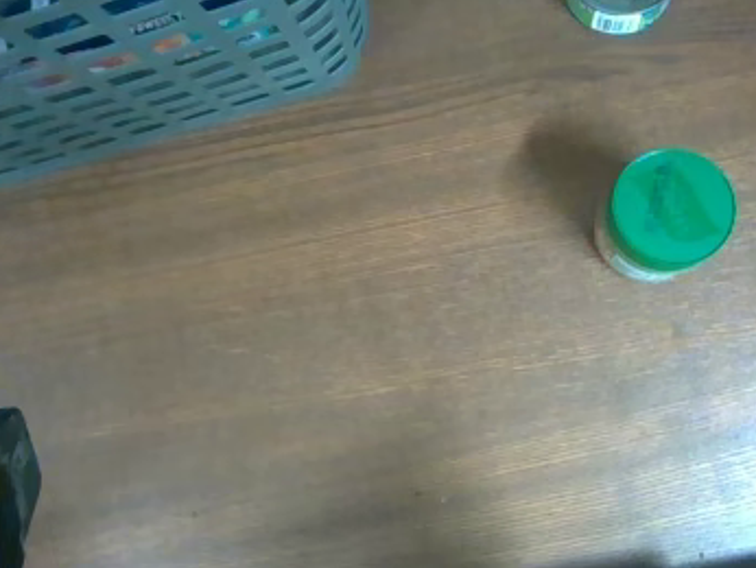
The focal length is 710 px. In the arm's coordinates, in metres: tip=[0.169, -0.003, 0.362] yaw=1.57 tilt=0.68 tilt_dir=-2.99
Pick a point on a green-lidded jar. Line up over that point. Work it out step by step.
Green-lidded jar: pixel (667, 213)
Where the gripper would land: (476, 378)
Offset right in the image ~ 0.107 m
Offset up in the image ~ 0.089 m
Image right, in the arm's axes = (cos(yaw), sin(yaw)) = (cos(1.57), sin(1.57)) = (0.001, 1.000)
Image up, in the arm's axes = (-sin(yaw), cos(yaw)) = (-1.000, 0.001)
Move = offset right * image right + offset up * image up = 0.107 * (0.001, 1.000) + 0.089 * (-1.000, 0.001) = (-0.089, 0.107) m
New position = tip + move = (0.169, -0.003) + (-0.089, 0.107) = (0.080, 0.104) m
Length of the move = sqrt((-0.089)**2 + 0.107**2) = 0.139 m
Lined up already (within 0.02 m)? 0.139 >= 0.02, so no
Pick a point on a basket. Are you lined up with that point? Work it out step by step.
Basket: pixel (149, 16)
Where the gripper would land: (476, 378)
Offset right in the image ~ -0.135 m
Offset up in the image ~ 0.159 m
Image right, in the arm's axes = (cos(yaw), sin(yaw)) = (cos(1.57), sin(1.57)) = (0.001, 1.000)
Image up, in the arm's axes = (-sin(yaw), cos(yaw)) = (-1.000, 0.001)
Move = offset right * image right + offset up * image up = -0.135 * (0.001, 1.000) + 0.159 * (-1.000, 0.001) = (-0.159, -0.135) m
New position = tip + move = (0.169, -0.003) + (-0.159, -0.135) = (0.010, -0.138) m
Length of the move = sqrt((-0.159)**2 + (-0.135)**2) = 0.209 m
Lined up (within 0.02 m)? 0.209 >= 0.02, so no
